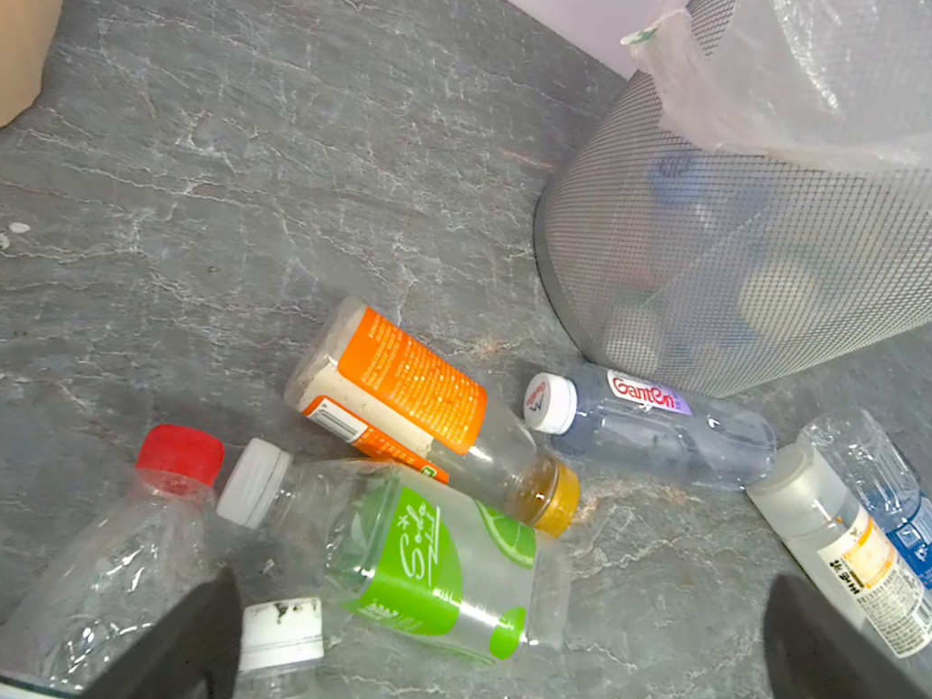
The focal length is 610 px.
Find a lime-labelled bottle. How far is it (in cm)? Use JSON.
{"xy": [418, 556], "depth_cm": 25.5}
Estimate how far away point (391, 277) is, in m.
0.39
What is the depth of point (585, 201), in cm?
41.1
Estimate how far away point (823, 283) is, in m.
0.31
